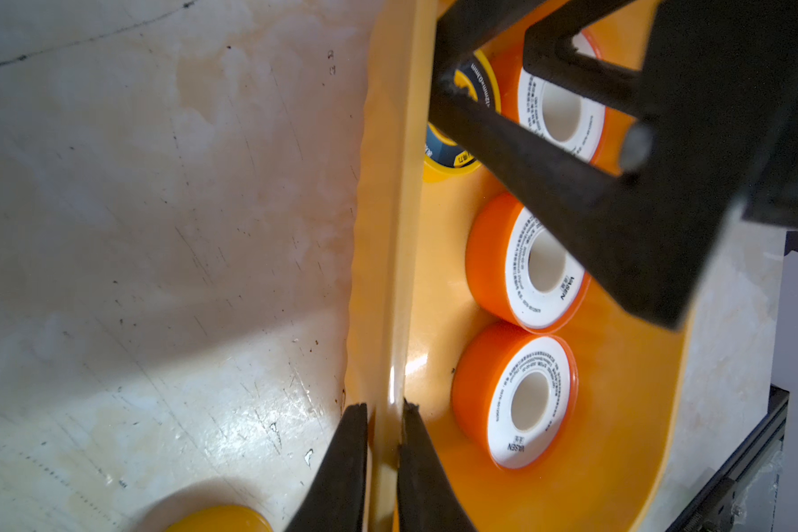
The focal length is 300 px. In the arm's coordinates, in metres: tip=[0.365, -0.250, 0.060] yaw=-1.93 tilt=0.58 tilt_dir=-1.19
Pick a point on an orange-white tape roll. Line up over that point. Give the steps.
Orange-white tape roll: pixel (515, 373)
Where the gripper would land: (334, 366)
Error right in the image: about 0.087 m
Error up in the image: about -0.010 m
Image right, in the arm's axes = (cos(yaw), sin(yaw)) = (cos(-1.93), sin(-1.93)) = (-0.352, -0.936)
Image up, in the arm's axes = (-sin(yaw), cos(yaw)) = (0.936, -0.352)
Move = error right * image right + error up * image up = 0.087 * (-0.352, -0.936) + (-0.010) * (0.936, -0.352) = (-0.040, -0.078) m
Target = tip + move = (0.365, -0.250) + (-0.040, -0.078) = (0.325, -0.328) m
Distance to move = sqrt((-0.040)^2 + (-0.078)^2) = 0.088 m
Lined up before the move (within 0.02 m)? 0.088 >= 0.02, so no
